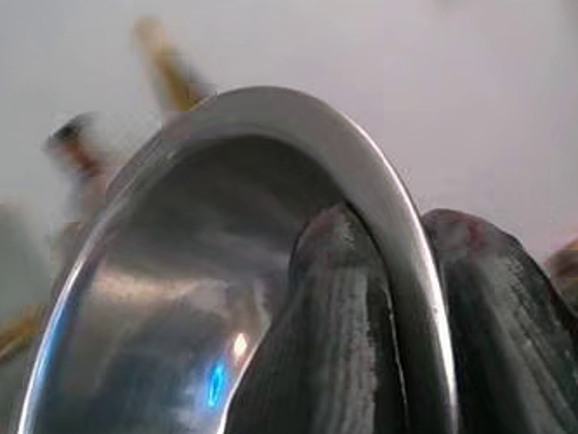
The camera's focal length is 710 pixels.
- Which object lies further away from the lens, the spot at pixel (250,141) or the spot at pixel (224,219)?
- the spot at pixel (224,219)
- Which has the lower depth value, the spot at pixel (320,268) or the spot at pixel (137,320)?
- the spot at pixel (320,268)
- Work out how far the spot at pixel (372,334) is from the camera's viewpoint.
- 2.6 inches
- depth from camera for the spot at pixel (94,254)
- 6.7 inches
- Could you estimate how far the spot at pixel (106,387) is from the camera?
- 6.5 inches
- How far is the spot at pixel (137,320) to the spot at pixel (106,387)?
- 0.6 inches
